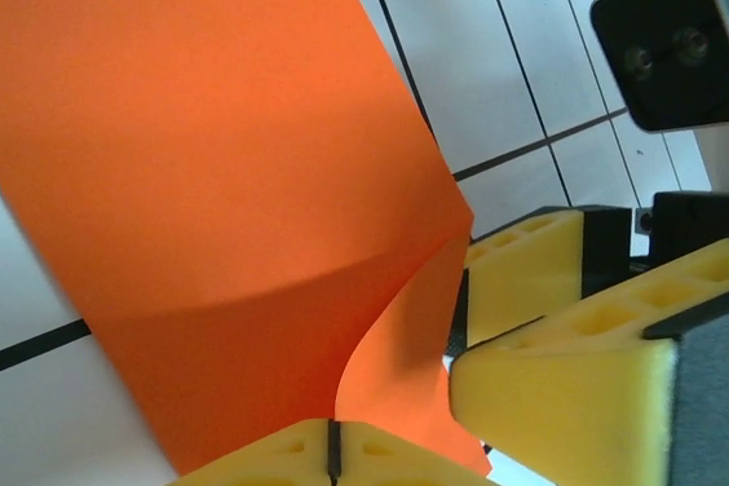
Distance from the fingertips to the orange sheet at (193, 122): 0.089 m.
